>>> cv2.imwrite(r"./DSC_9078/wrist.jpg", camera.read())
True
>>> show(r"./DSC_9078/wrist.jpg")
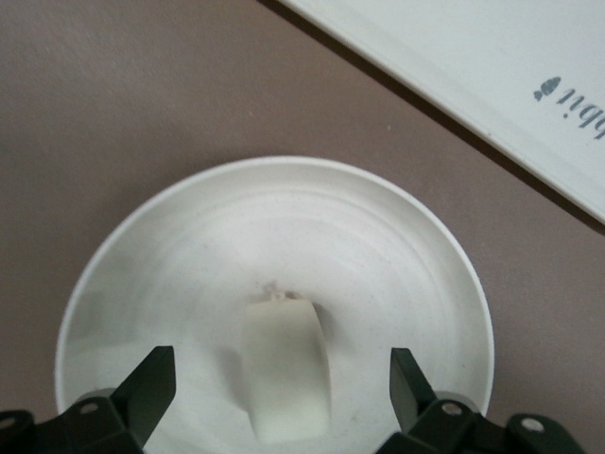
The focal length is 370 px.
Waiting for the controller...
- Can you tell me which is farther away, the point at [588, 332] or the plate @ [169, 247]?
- The point at [588, 332].
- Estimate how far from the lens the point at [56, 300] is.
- 17.6 cm.
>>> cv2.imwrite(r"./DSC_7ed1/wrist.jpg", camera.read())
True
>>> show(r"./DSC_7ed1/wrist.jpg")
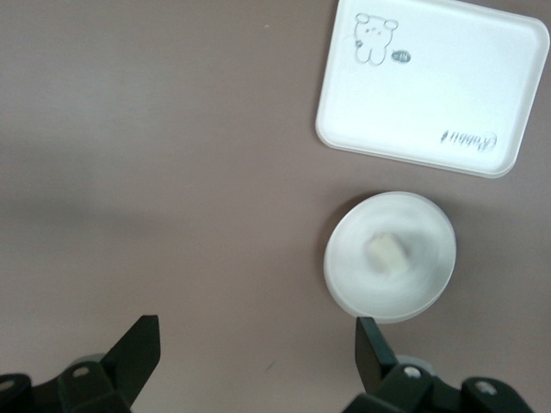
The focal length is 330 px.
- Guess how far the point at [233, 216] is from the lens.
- 49.1 cm.
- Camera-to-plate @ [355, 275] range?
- 51.3 cm.
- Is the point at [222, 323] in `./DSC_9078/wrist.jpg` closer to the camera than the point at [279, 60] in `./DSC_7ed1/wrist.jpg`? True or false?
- True.
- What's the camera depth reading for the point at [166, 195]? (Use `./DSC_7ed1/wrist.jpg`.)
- 47.9 cm.
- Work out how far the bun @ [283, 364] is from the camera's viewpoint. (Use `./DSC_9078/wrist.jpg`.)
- 15.6 cm.
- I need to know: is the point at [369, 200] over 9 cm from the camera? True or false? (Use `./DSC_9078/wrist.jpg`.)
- True.
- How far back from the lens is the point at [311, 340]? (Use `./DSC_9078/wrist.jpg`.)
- 16.3 cm.
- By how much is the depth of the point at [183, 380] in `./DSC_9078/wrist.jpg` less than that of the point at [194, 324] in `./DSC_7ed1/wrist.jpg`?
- 33.6 cm.
